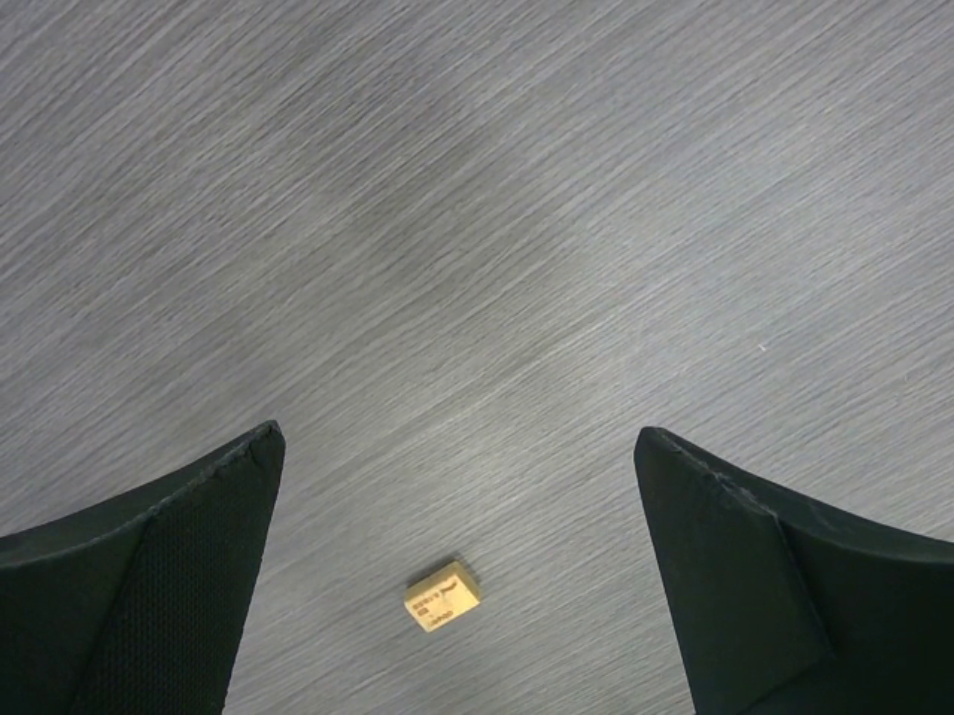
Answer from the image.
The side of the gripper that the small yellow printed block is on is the left.
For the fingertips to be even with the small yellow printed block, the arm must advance 15 mm.
